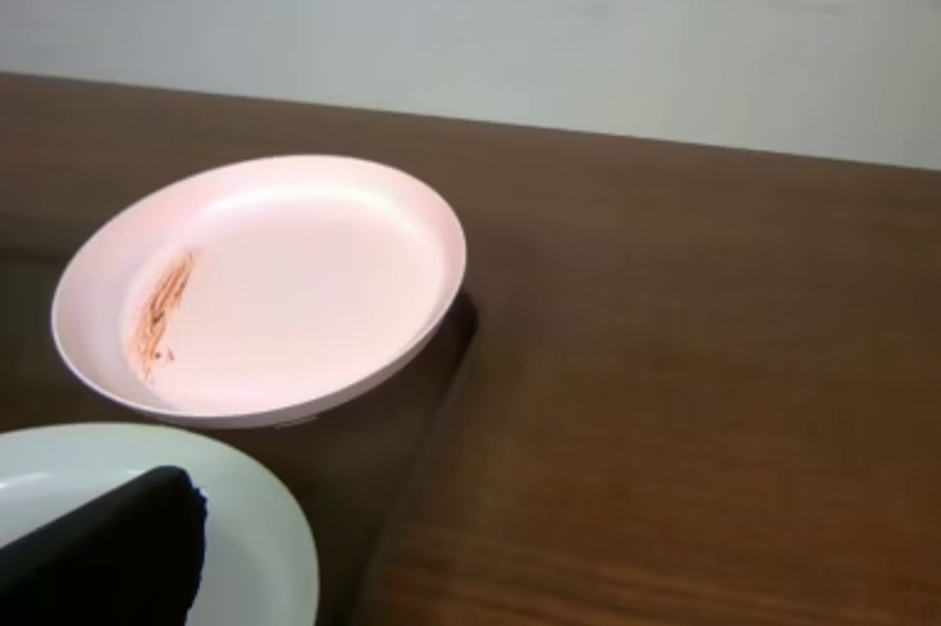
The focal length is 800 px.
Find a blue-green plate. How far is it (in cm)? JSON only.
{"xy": [254, 548], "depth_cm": 27.0}
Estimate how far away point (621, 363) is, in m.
0.387
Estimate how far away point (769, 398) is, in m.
0.371
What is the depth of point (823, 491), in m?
0.323
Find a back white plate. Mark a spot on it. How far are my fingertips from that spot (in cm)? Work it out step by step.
Where the fingertips would meet: pixel (579, 512), depth ≈ 9.5 cm
Back white plate: pixel (264, 282), depth ≈ 40.9 cm
Ahead = object depth - fingertip depth = 40.9 - 9.5 = 31.4 cm
Right of the fingertips ≈ -16.2 cm
Down from the fingertips ≈ -0.2 cm
Distance = sqrt(ahead^2 + right^2 + down^2) = sqrt(31.4^2 + (-16.2)^2 + (-0.2)^2) = 35.3 cm
